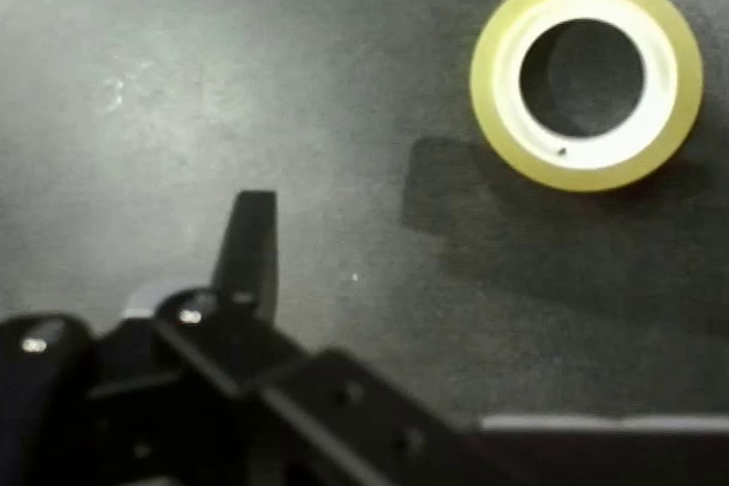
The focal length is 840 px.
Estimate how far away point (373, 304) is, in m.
0.202
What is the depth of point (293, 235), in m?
0.205
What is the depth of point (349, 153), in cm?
20.0
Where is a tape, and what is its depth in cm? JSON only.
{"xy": [570, 162], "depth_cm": 17.8}
